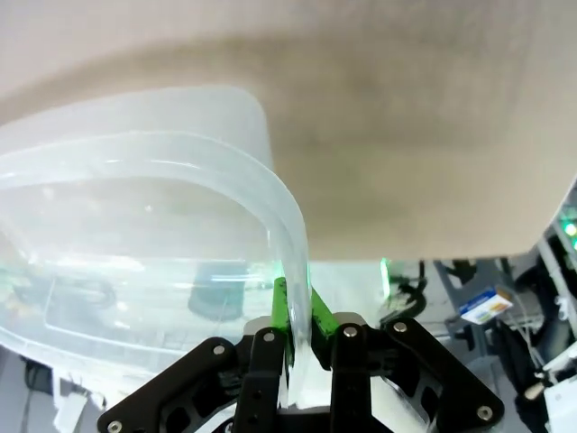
Compare the spot at (473, 194) with the spot at (375, 352): which one is closer to the camera? Use a full sentence. Answer: Of the spot at (473, 194) and the spot at (375, 352), the shallower in depth is the spot at (375, 352).
At what distance from the camera does the spot at (477, 56) appear? Use a full sentence. Answer: The photo places the spot at (477, 56) at a depth of 147 millimetres.
please estimate depth for the spot at (254, 345)
Use a full sentence. Answer: From the lens, the spot at (254, 345) is about 101 millimetres away.
What is the direct line distance between the spot at (478, 87) and the spot at (375, 352)? Use a full sentence. Answer: The 3D distance between the spot at (478, 87) and the spot at (375, 352) comes to 162 millimetres.
Depth of the spot at (519, 134) from the viewer? Use a full sentence. Answer: The depth of the spot at (519, 134) is 182 millimetres.
How far back from the lens is the spot at (59, 44)? Use a full sentence. Answer: The spot at (59, 44) is at a depth of 140 millimetres.
In this image, is the spot at (478, 87) over 80 millimetres away from the camera? Reply YES or NO. Answer: YES
